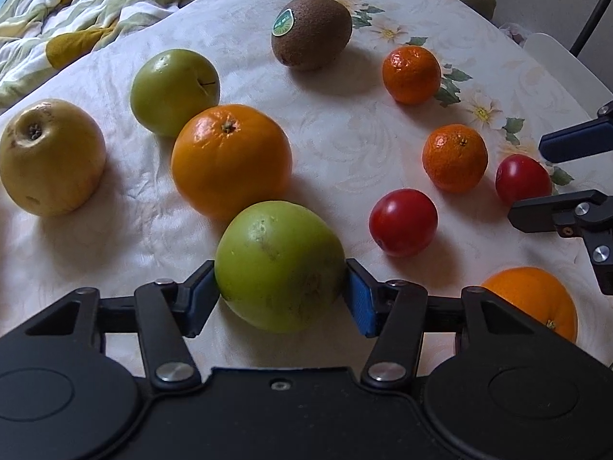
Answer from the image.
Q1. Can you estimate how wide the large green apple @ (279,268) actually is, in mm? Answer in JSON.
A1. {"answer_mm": 46}

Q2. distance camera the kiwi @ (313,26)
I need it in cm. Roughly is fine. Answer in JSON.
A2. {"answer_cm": 21}

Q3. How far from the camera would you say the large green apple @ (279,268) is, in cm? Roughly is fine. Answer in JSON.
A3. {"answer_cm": 12}

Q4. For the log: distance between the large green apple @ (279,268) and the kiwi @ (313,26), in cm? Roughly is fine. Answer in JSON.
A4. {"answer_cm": 16}

